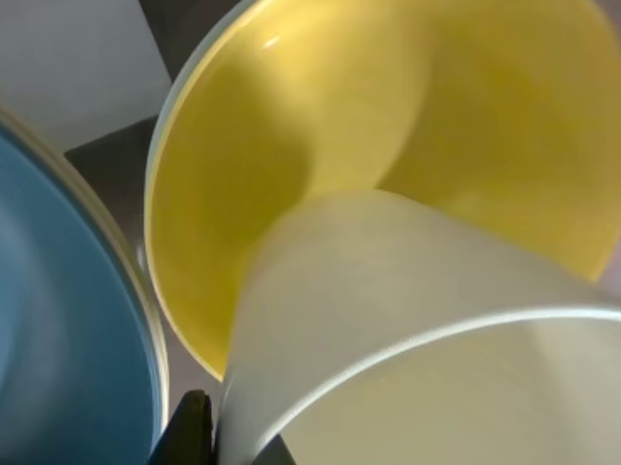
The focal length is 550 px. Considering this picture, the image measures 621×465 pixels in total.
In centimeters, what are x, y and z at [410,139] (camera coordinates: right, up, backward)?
(3.3, 3.2, -19.5)

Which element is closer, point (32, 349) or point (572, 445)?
point (572, 445)

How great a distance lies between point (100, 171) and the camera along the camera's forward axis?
0.174 m

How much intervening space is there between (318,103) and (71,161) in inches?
3.26

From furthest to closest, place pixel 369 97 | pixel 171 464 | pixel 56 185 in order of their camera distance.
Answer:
pixel 369 97 > pixel 56 185 > pixel 171 464

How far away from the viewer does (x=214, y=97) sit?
165mm

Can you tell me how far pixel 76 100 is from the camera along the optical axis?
163mm

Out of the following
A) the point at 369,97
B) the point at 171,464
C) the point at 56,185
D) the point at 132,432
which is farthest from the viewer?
the point at 369,97

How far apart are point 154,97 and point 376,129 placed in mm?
75

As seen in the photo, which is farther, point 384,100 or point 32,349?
point 384,100

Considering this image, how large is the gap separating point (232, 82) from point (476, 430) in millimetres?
117

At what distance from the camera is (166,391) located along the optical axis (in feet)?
0.477

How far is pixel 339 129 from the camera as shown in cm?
18.8

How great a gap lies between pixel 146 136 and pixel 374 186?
0.266ft

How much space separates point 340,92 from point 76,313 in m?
0.108

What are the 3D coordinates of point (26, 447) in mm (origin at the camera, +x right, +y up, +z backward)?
(-96, -73, -174)

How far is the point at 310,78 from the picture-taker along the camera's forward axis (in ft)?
0.578

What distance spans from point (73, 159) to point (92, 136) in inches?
0.40

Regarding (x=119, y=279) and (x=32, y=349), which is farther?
(x=32, y=349)

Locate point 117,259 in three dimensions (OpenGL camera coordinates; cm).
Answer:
(-4.7, -0.7, -12.7)

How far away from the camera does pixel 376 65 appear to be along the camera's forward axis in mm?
180

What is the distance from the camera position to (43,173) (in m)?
0.115

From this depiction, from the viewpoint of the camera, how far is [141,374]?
14.3cm
